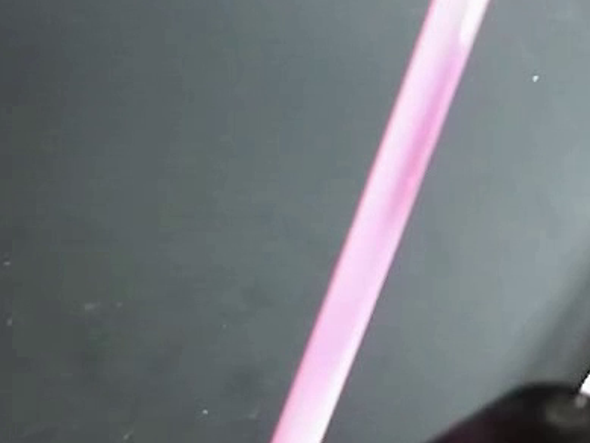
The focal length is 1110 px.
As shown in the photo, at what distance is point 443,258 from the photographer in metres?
0.449

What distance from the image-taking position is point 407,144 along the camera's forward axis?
0.549 ft

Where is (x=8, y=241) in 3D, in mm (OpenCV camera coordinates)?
(-94, 7, 408)

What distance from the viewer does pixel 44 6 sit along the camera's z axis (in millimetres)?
380

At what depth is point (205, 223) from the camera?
420 mm

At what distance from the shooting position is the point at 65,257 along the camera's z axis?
414mm

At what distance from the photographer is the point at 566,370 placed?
487 mm

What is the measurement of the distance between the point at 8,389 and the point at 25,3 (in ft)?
0.456

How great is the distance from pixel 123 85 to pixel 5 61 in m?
0.036

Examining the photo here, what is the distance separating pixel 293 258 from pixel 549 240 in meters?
0.108

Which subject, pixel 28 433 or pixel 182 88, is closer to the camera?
pixel 182 88

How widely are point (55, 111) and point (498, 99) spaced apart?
15.8 centimetres

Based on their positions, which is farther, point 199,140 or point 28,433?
point 28,433

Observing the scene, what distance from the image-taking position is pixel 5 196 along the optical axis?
15.81 inches

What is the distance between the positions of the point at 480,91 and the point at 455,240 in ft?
0.205

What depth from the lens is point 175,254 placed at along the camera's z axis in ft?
1.386

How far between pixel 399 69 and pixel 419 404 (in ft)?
0.487

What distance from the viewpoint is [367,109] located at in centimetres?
41.8

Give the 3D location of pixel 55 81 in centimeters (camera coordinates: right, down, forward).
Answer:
(-7.5, -4.6, 39.0)

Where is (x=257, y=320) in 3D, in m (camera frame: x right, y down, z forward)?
(-0.013, 0.038, 0.441)
